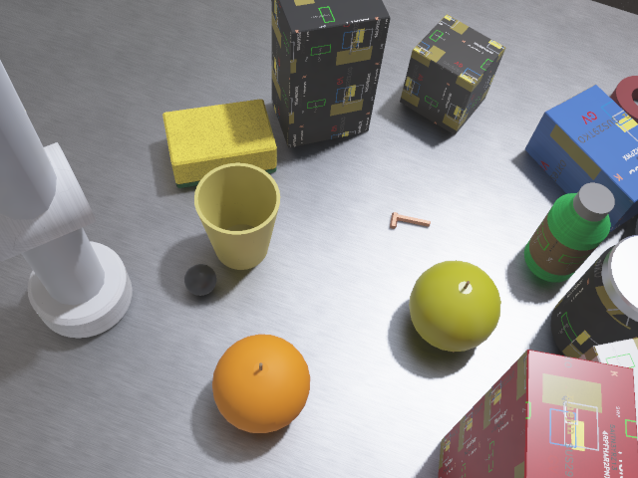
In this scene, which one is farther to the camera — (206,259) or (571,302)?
(206,259)

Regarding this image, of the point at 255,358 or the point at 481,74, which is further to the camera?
the point at 481,74

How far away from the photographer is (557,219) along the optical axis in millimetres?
560

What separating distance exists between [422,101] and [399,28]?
0.419ft

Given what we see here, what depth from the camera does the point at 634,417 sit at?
33.8cm

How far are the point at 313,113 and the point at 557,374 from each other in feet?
1.22

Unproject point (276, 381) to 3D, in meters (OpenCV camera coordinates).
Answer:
(-0.031, 0.104, 0.489)

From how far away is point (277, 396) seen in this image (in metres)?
0.49

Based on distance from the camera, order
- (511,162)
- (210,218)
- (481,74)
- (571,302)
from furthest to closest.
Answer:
(511,162), (481,74), (210,218), (571,302)

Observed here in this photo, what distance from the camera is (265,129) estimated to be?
0.64 meters

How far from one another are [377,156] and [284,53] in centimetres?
15.0

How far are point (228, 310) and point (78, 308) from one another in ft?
0.40

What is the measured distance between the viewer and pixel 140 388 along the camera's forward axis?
549mm

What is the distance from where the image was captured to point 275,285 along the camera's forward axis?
0.60 metres

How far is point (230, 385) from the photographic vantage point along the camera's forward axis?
490mm

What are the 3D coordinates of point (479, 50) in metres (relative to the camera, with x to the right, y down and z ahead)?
(0.158, -0.186, 0.652)

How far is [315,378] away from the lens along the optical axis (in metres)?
0.56
